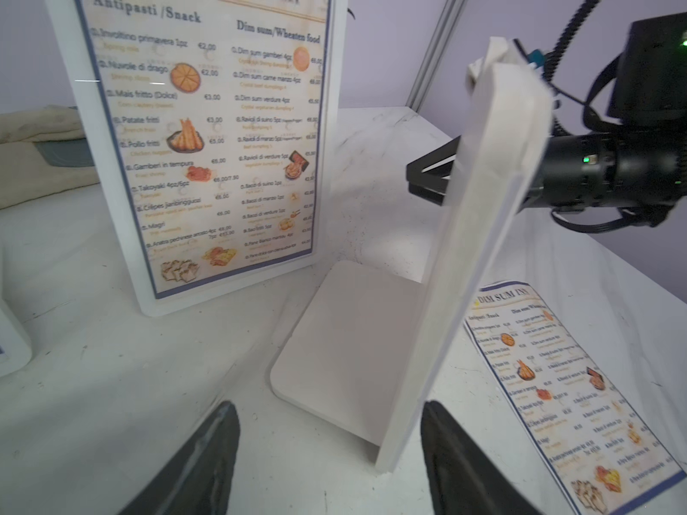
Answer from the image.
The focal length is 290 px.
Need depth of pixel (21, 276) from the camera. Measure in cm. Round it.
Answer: 21cm
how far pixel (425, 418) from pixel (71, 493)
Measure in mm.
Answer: 195mm
